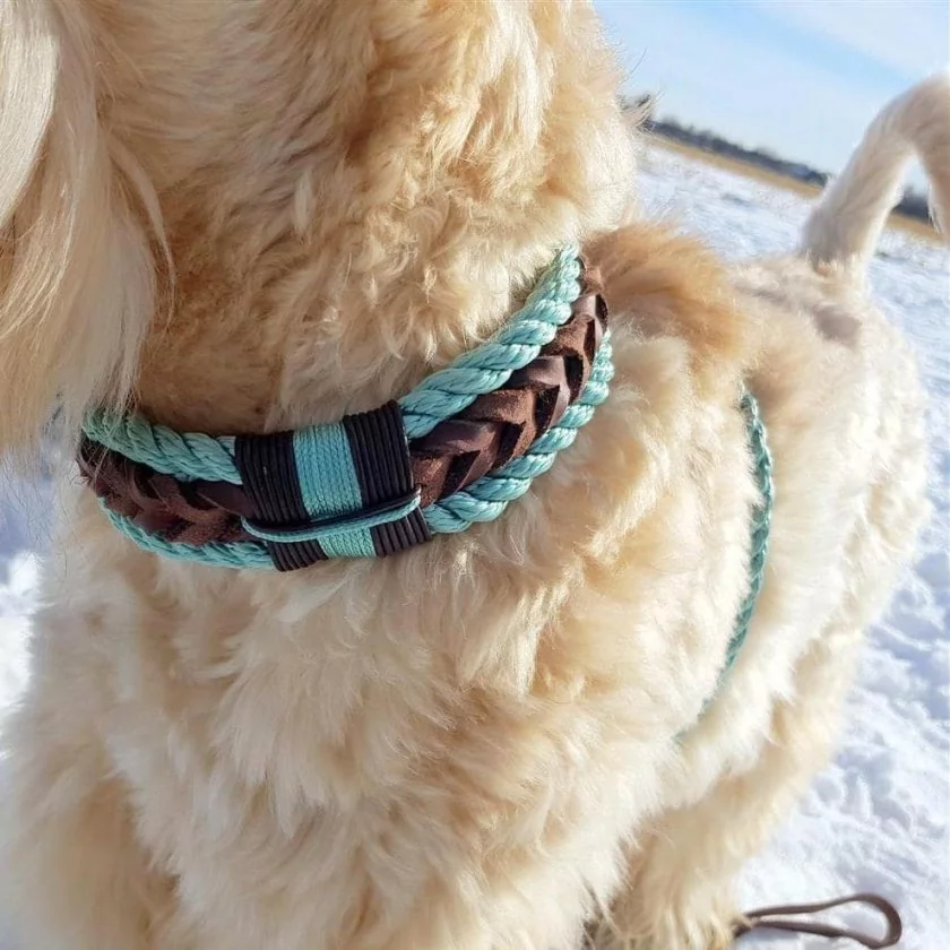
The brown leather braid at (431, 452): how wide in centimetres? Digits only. 1.7
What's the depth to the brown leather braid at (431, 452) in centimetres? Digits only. 39.8
